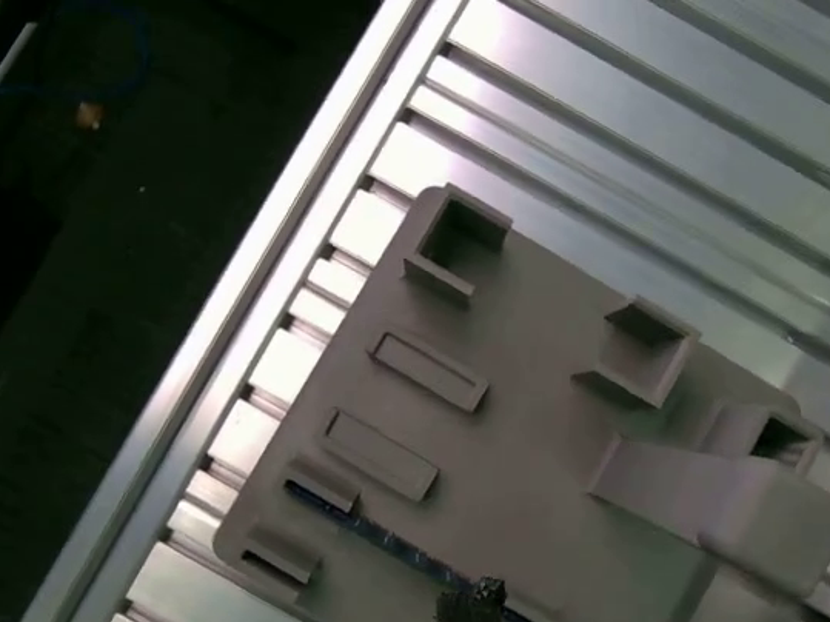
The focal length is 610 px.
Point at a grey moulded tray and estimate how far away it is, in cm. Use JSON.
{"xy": [508, 419], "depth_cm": 29.2}
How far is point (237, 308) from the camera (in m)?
0.302
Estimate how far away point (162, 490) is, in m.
0.295
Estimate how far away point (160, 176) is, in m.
1.125
